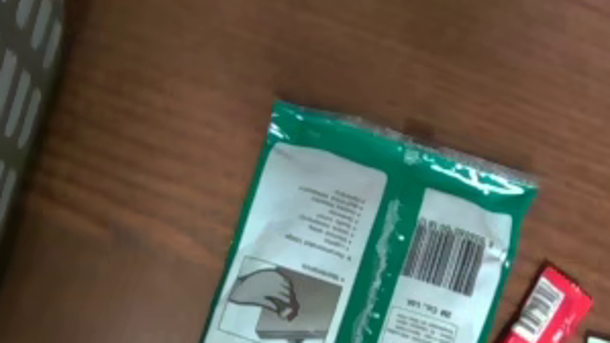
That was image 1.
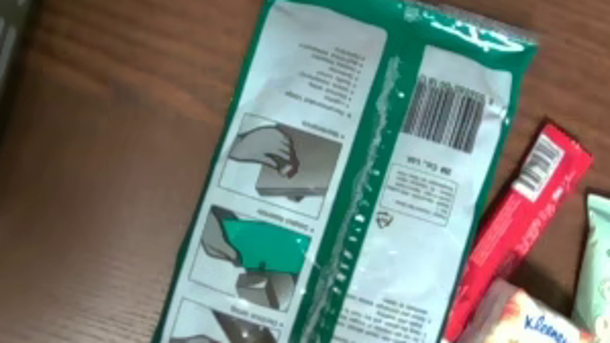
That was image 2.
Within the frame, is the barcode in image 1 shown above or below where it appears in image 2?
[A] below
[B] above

[A]

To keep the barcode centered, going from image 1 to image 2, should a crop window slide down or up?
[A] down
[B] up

[B]

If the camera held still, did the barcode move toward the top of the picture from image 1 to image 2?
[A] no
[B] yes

[B]

